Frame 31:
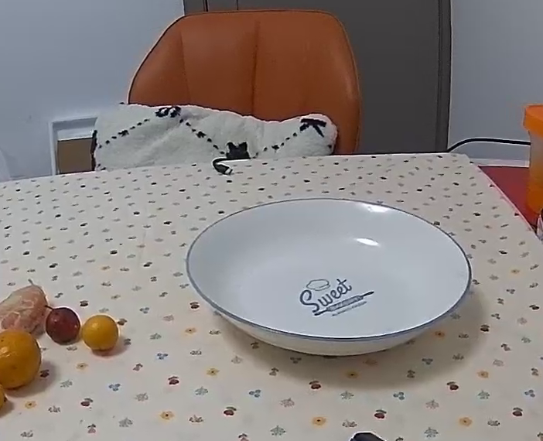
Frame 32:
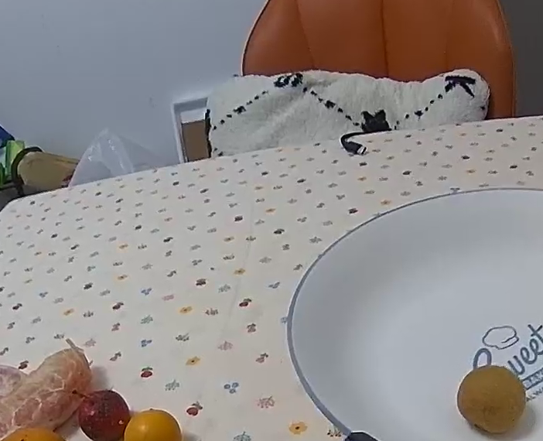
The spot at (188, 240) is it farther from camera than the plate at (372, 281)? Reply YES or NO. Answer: YES
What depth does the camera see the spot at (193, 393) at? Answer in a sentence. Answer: The spot at (193, 393) lies at roughly 274 mm from the camera.
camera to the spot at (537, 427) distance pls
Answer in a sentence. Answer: The camera is separated from the spot at (537, 427) by 208 mm.
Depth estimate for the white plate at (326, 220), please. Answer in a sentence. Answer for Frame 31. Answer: From where the picture was taken, the white plate at (326, 220) is about 499 mm away.
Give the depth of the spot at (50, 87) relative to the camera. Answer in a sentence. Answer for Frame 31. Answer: From where the picture was taken, the spot at (50, 87) is about 1833 mm away.
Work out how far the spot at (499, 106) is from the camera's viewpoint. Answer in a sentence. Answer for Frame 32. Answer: In camera coordinates, the spot at (499, 106) has a depth of 796 mm.
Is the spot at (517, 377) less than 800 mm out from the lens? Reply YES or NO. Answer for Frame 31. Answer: YES
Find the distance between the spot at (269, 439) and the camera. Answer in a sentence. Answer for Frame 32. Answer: The camera is separated from the spot at (269, 439) by 239 mm.
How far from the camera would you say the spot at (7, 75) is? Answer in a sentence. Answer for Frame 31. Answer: Relative to the camera, the spot at (7, 75) sits at a depth of 1794 mm.
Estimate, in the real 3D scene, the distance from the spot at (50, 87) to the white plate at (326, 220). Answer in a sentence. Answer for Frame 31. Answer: A string stretched from the spot at (50, 87) to the white plate at (326, 220) would measure 1613 mm.
